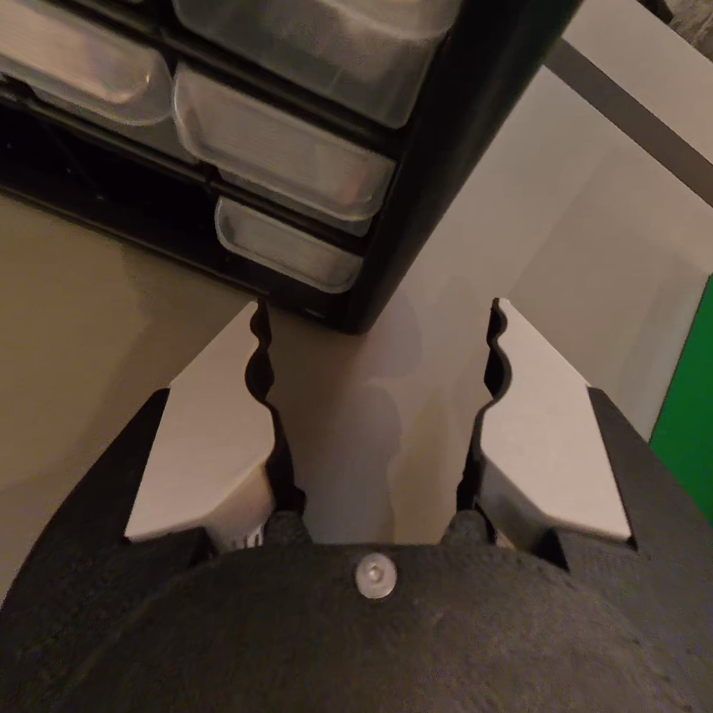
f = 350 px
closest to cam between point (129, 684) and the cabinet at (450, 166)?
point (129, 684)
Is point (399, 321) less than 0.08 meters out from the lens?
no
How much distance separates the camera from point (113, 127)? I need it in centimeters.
11.4 centimeters
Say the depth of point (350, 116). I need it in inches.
3.0 inches
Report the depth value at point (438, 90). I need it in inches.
2.4 inches
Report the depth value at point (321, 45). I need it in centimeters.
6.4 centimeters
